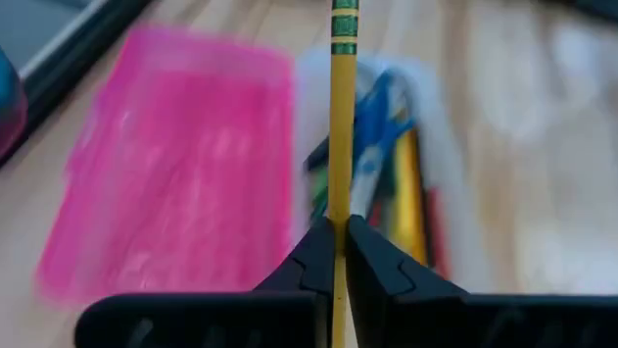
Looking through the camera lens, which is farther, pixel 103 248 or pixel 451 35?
pixel 451 35

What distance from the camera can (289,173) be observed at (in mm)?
260

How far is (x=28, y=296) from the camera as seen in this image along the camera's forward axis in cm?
19.3

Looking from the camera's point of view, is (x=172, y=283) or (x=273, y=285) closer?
(x=273, y=285)

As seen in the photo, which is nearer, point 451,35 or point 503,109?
point 503,109

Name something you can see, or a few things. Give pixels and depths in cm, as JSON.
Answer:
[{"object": "yellow pencil", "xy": [339, 115], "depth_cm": 9.0}]

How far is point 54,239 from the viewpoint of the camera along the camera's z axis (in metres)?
0.201

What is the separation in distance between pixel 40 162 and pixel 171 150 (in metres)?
0.092

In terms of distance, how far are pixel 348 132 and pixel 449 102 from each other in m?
0.294

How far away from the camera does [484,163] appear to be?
0.308m

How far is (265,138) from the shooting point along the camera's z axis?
0.271 metres

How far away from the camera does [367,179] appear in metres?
0.249

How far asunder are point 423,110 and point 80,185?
1.005 ft

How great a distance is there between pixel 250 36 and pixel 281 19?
5.0 cm

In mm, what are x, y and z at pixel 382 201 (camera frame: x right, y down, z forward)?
(60, 22, 256)

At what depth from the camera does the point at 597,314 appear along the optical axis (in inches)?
1.33

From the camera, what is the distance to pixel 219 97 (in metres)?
0.281

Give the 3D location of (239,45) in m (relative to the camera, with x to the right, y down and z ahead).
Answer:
(-0.061, -0.114, 0.282)
